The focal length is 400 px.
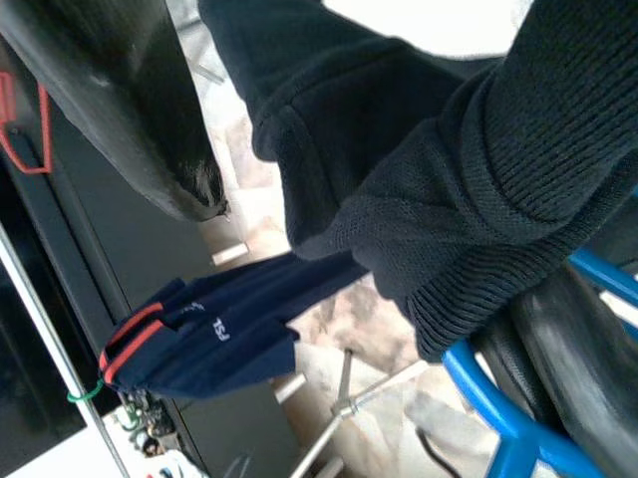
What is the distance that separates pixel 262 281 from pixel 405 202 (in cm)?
81.4

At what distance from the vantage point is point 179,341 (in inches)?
30.48

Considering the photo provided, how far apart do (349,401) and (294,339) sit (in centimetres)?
27.9

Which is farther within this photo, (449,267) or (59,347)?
(59,347)

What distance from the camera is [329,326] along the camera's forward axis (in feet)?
4.069

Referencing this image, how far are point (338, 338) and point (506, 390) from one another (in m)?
1.176

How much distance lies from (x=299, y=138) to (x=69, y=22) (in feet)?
0.254

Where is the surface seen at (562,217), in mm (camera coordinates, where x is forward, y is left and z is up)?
(64, -39, 5)

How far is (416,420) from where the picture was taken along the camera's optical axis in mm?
1136

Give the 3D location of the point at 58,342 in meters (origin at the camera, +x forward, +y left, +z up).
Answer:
(0.712, 0.469, -0.173)

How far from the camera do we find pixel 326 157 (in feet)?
0.398

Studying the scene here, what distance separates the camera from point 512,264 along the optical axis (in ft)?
0.242

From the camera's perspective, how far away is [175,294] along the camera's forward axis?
2.623 feet

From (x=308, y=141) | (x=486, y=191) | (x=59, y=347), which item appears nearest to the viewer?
(x=486, y=191)

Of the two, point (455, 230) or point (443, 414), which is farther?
point (443, 414)

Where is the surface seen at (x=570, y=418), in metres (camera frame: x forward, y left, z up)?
(0.075, -0.047, -0.033)

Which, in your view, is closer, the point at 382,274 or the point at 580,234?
the point at 580,234

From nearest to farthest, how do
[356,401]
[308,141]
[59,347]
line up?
[308,141], [59,347], [356,401]

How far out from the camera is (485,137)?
0.214 feet

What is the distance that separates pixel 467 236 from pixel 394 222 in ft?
0.046

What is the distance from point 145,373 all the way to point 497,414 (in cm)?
76.8

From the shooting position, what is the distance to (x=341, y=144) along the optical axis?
122 millimetres

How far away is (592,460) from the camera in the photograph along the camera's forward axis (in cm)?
7.4
